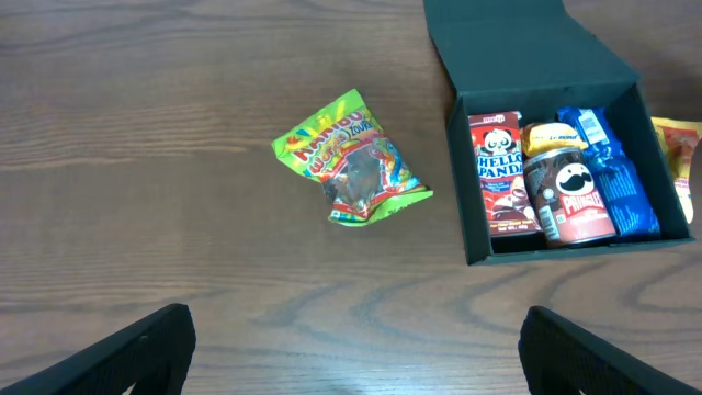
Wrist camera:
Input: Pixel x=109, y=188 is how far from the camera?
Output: Looks like 18.9 in.
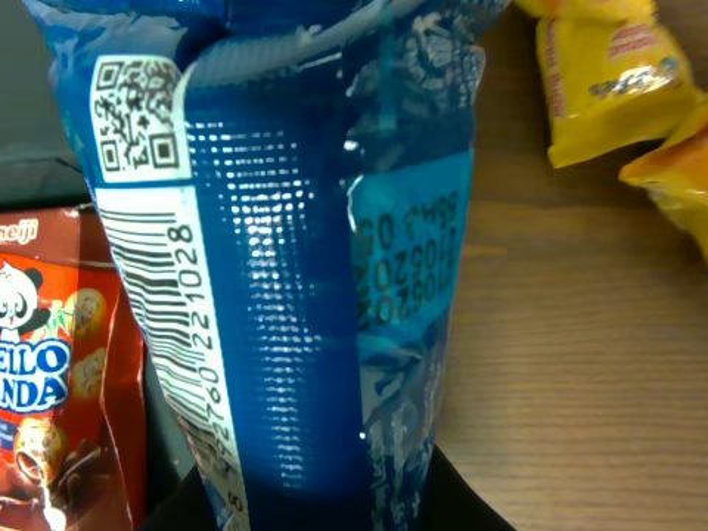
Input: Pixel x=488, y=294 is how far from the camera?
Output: Looks like 8.8 in.
